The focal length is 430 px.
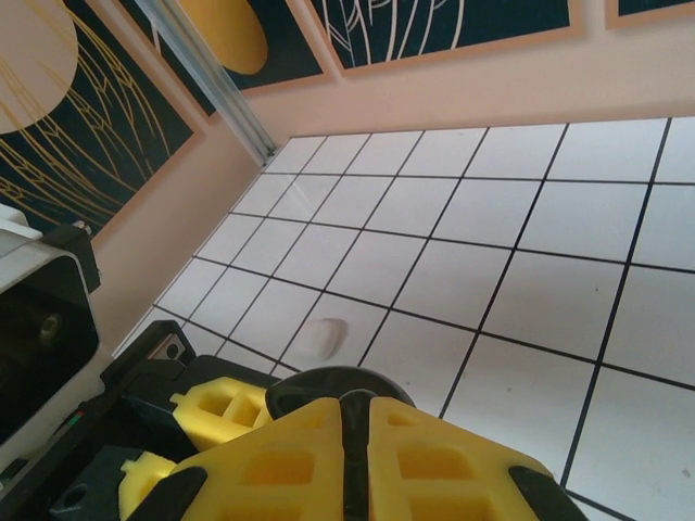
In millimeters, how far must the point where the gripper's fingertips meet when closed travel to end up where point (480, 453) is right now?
33

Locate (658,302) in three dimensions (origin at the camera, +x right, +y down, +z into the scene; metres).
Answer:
(0.249, 0.030, 0.340)

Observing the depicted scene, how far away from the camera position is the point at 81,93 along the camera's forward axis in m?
0.637

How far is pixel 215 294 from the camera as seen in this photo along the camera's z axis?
622 mm

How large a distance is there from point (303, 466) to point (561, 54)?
20.97 inches

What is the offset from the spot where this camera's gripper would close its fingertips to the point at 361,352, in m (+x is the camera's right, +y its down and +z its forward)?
(0.012, 0.055, 0.348)

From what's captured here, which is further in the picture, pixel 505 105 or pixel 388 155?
pixel 388 155

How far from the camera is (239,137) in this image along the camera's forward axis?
0.844 metres

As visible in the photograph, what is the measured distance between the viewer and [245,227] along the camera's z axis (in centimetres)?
69.9

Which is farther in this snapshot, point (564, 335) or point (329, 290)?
point (329, 290)

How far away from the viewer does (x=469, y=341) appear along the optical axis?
1.295ft

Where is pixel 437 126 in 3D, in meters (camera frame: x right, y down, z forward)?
(0.133, -0.205, 0.633)

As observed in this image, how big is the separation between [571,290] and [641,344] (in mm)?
71

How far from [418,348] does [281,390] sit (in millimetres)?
309

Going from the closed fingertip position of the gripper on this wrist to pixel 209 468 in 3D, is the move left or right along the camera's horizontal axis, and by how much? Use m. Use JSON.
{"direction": "left", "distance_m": 0.023}

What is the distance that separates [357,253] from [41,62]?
52.1 centimetres

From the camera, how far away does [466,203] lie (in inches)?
19.96

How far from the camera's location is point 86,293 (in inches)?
4.69

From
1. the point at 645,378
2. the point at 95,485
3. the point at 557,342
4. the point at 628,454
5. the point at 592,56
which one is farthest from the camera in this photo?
the point at 592,56

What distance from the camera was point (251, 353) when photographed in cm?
51.3

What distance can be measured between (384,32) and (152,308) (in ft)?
1.731

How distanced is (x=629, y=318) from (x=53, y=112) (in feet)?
2.472

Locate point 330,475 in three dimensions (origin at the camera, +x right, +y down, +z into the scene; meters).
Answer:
(-0.002, 0.030, 0.061)

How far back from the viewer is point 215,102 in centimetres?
79.3

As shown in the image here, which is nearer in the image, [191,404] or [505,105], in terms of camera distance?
[191,404]

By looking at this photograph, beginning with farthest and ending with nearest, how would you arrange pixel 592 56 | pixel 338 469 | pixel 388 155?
pixel 388 155, pixel 592 56, pixel 338 469

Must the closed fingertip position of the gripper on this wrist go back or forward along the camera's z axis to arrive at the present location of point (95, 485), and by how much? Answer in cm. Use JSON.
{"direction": "forward", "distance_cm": 2.5}
